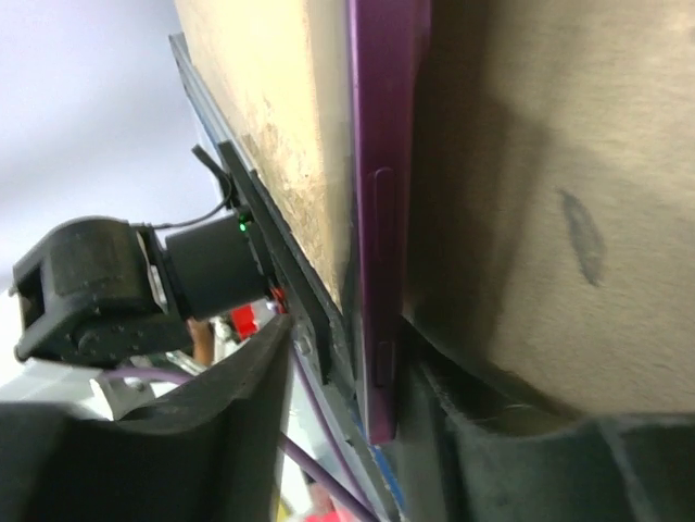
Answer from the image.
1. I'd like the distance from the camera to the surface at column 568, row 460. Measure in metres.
0.036 metres
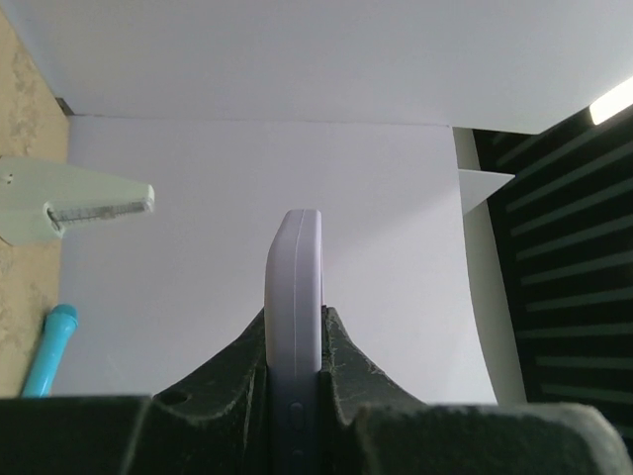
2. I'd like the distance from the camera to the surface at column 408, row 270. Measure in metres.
1.011 metres
